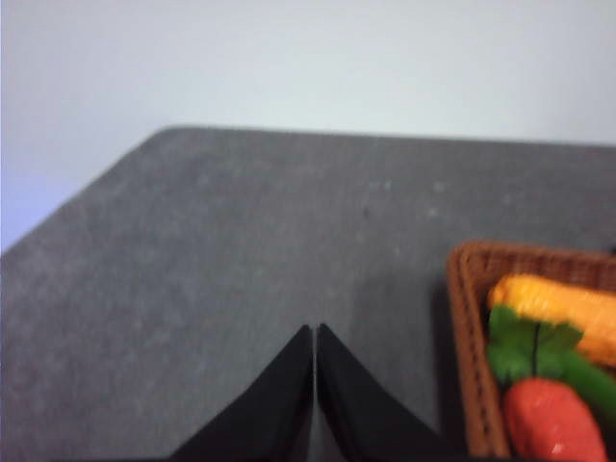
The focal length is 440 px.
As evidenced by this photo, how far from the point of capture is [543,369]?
0.268m

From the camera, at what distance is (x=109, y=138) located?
0.788m

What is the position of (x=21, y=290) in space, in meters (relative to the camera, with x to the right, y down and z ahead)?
(-0.255, 0.051, 0.376)

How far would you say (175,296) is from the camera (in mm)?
373

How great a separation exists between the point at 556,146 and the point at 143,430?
723 mm

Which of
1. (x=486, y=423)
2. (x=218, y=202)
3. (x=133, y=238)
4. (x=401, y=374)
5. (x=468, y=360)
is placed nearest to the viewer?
(x=486, y=423)

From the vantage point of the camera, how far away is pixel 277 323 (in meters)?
0.348

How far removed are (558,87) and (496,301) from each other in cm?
54.9

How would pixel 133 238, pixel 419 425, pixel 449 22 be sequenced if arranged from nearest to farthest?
1. pixel 419 425
2. pixel 133 238
3. pixel 449 22

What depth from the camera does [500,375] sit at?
0.270 meters

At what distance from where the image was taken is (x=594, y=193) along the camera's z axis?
568 mm

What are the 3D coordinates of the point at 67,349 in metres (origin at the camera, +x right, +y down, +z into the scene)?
(-0.184, 0.087, 0.320)

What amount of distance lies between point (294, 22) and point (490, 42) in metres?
0.301

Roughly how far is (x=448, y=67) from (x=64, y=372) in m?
0.648

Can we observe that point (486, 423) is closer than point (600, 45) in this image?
Yes

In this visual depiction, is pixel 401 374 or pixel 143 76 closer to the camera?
pixel 401 374

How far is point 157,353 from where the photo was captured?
1.049 feet

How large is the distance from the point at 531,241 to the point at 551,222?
0.056 metres

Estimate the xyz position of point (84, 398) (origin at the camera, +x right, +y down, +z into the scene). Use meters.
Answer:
(-0.153, 0.109, 0.284)

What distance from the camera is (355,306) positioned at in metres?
0.369

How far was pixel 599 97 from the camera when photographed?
27.69 inches

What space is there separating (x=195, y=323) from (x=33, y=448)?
127 millimetres

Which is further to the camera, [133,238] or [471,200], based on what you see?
[471,200]
